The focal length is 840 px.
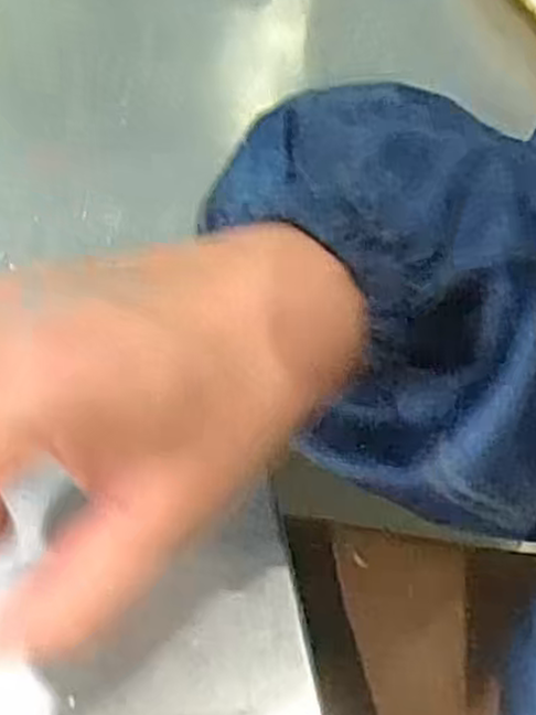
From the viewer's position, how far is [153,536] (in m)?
0.198

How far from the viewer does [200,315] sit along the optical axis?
0.641 feet

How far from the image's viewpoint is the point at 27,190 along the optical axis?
421mm

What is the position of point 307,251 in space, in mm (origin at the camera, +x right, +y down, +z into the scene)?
(10, -28, 219)

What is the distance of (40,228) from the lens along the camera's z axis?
40.3cm

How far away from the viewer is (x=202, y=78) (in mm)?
558

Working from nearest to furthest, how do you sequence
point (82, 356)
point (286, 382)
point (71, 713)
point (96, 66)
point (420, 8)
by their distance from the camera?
point (82, 356)
point (286, 382)
point (71, 713)
point (96, 66)
point (420, 8)

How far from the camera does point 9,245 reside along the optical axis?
1.303 ft

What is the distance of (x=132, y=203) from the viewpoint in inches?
16.47

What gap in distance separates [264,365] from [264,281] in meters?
0.022

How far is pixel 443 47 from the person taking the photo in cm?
58.4

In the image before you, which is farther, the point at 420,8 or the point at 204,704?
the point at 420,8

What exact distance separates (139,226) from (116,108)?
10.6 cm

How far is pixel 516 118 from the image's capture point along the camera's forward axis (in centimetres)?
58.6

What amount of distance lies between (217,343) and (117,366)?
2.5 centimetres

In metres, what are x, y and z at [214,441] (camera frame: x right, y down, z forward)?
(-0.013, 0.020, 0.198)

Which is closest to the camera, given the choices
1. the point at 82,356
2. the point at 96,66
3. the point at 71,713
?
the point at 82,356

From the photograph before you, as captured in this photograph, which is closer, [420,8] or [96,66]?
[96,66]

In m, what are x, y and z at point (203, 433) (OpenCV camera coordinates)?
(-0.015, 0.018, 0.195)

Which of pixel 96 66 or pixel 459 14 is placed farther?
pixel 459 14

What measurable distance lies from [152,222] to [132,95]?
11.1 cm

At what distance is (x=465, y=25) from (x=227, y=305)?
18.56 inches

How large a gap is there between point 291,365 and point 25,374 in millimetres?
64
